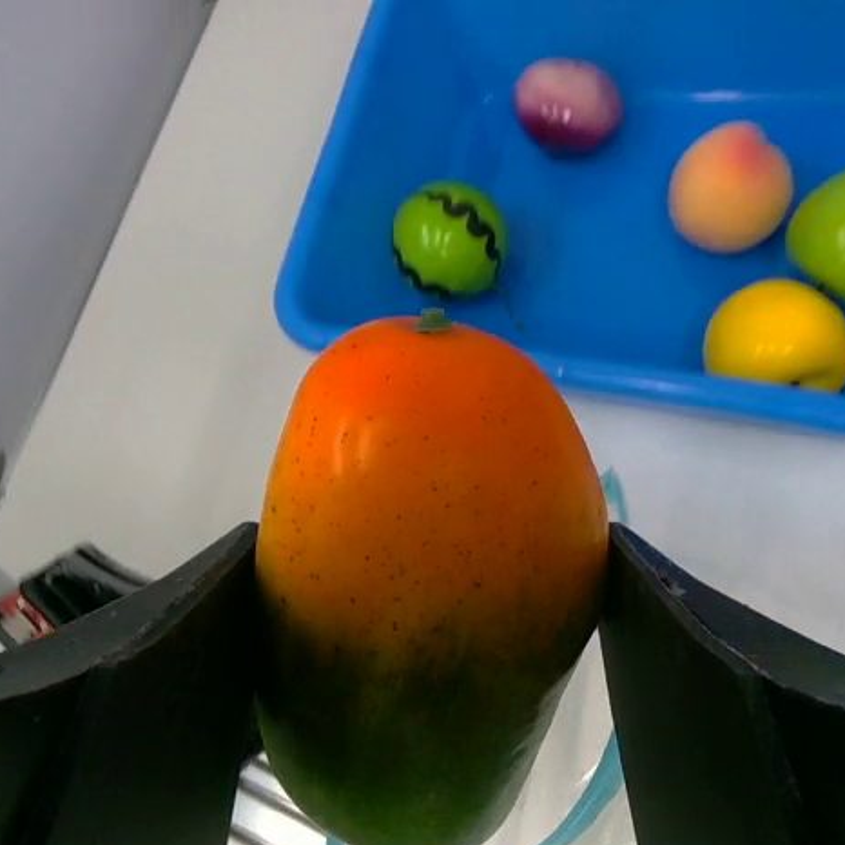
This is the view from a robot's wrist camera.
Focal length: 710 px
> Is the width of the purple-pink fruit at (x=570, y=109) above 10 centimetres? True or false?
False.
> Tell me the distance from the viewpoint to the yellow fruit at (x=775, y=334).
Around 38.3 centimetres.
